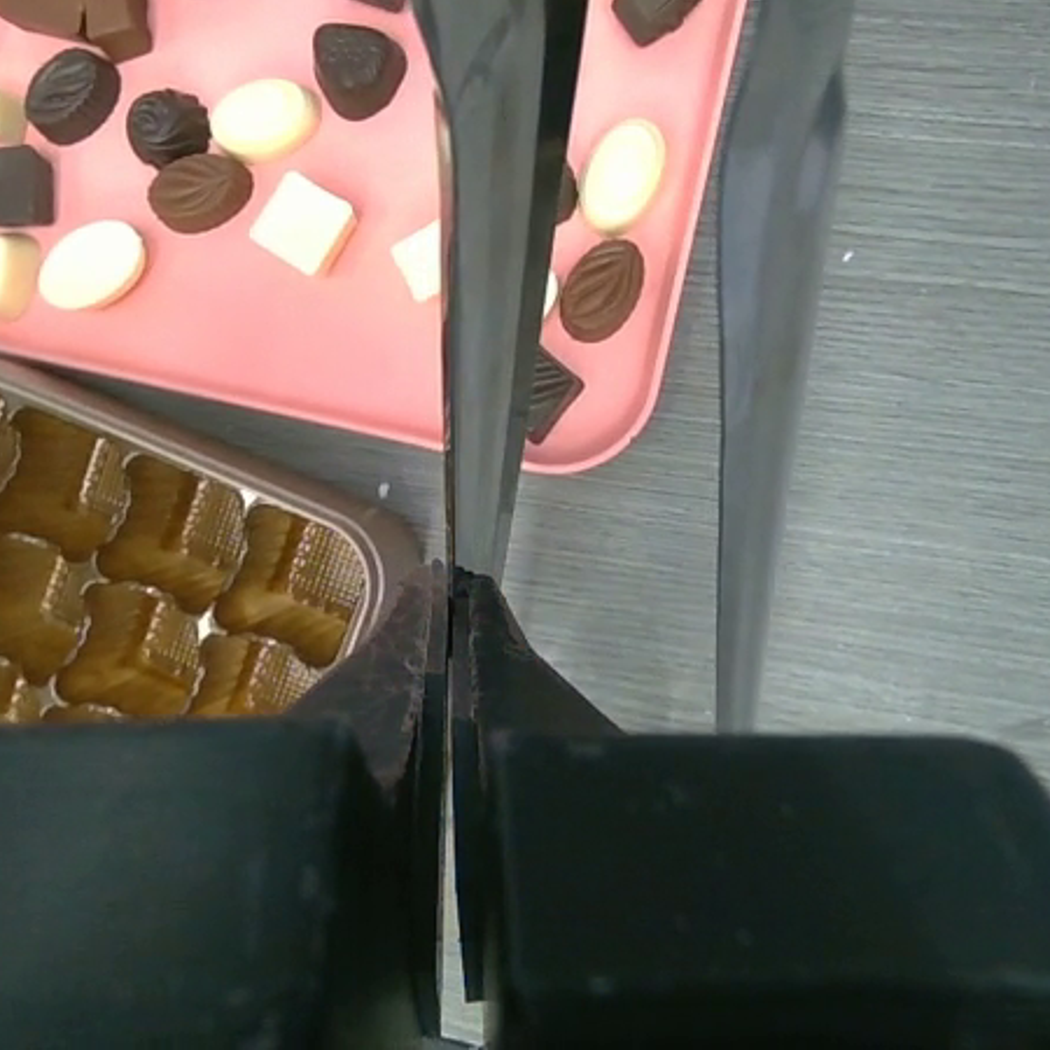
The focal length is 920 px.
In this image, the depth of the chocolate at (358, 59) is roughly 306 millimetres.
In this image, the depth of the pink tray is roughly 327 millimetres.
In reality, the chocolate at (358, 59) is 30 millimetres wide.
